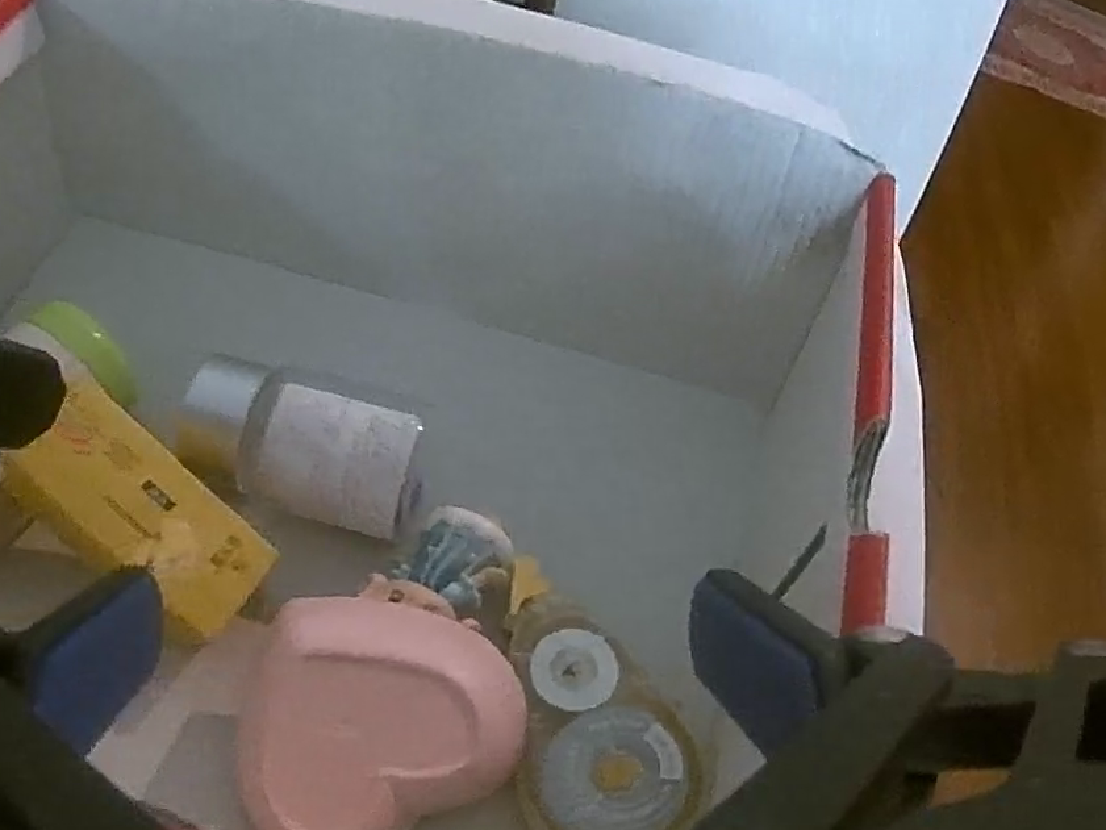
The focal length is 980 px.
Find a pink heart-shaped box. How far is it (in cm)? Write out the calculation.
Pixel: (384, 721)
Edges: (240, 713), (528, 713)
Size in pixels = 528 − 240 = 288 px
True size ≈ 6.7 cm
Depth = focal length × true size / size in pixels = 980 × 6.7 / 288 = 22.8 cm
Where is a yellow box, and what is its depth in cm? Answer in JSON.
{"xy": [134, 508], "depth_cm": 24.7}
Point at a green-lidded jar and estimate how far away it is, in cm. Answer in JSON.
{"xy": [84, 351], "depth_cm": 28.0}
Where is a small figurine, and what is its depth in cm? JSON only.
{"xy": [453, 554], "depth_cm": 25.7}
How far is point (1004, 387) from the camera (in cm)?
136.3
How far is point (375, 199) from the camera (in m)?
0.32
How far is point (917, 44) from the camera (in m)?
1.06
